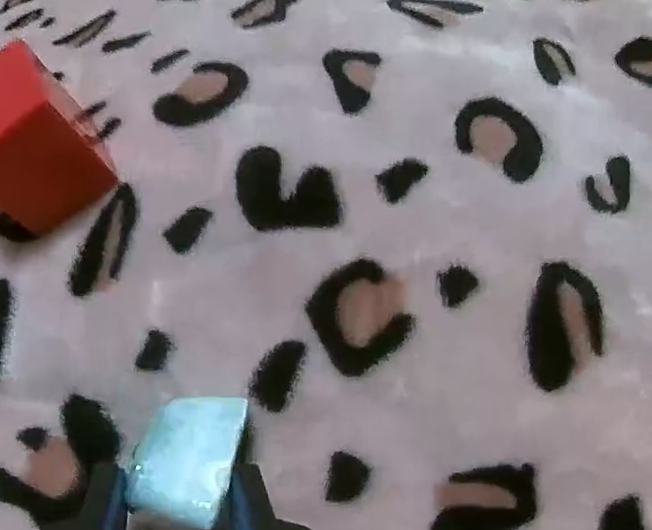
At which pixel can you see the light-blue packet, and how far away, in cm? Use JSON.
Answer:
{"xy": [190, 463], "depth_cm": 10.9}

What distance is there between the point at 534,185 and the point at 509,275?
34mm

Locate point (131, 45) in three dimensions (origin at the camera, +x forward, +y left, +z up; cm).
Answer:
(22.2, 8.2, 10.4)

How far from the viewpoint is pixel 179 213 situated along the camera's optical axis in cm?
16.6

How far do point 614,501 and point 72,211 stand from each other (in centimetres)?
19.3

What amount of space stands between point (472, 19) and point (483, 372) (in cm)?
14.9

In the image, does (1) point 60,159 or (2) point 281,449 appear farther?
(1) point 60,159

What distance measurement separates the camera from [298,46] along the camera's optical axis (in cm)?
20.3

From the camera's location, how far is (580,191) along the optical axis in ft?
0.53

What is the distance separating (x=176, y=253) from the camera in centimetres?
16.0

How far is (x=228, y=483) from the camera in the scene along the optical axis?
10.9 cm

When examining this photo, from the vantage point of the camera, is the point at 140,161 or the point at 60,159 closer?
the point at 60,159

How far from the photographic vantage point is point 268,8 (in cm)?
22.3

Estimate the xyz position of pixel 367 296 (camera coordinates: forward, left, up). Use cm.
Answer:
(14.9, -1.2, -0.8)

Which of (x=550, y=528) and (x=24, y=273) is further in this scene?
(x=24, y=273)

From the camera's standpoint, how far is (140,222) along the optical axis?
0.545 ft

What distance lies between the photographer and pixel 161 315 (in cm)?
15.1
